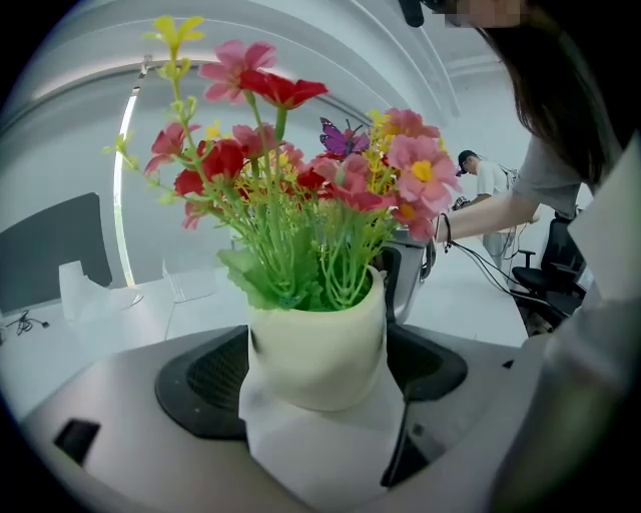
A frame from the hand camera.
Prompt: the spot at pixel <402, 311> vs the spot at pixel <407, 341>, which is further away
Response: the spot at pixel <402, 311>

Prompt: How far is the spot at pixel <190, 320> from where the picture was taken? [inches]
Response: 6.7 in

Prompt: Along the camera's viewing axis, how much farther is the spot at pixel <305, 137> than the spot at pixel <421, 332>? [inches]
Response: 25.7 in

Prompt: Give me the depth of the spot at pixel <233, 298>. [inches]
Response: 9.5 in

Prompt: How far into the scene is the spot at pixel <219, 296>, counting from the camera? [inches]
Response: 9.6 in

Prompt: Straight-line distance, the spot at pixel <305, 137> to the spot at pixel <219, 296>? [inches]
Response: 34.5 in

